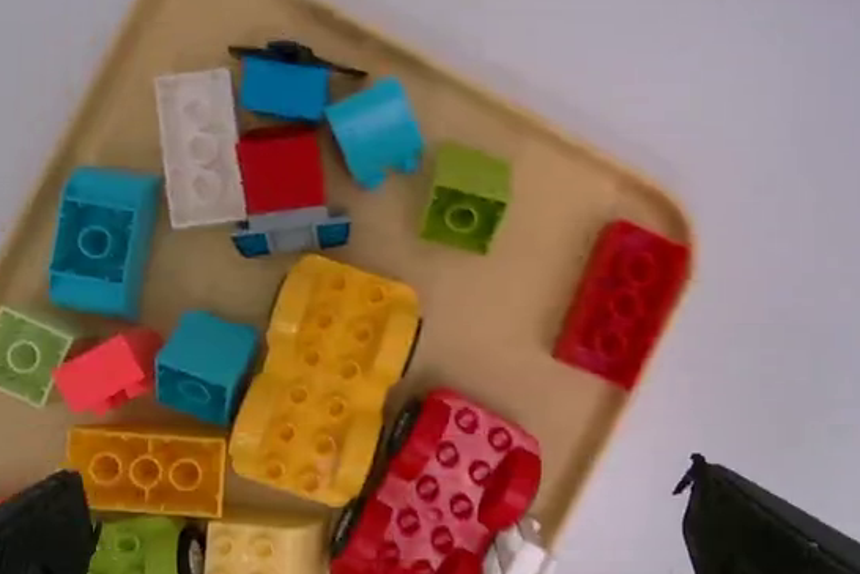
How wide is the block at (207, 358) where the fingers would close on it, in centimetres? Looks like 3.5 cm.
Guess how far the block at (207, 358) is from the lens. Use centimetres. I'd estimate 24.5 cm.
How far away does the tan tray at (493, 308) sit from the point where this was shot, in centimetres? It's roughly 27.5 cm from the lens.
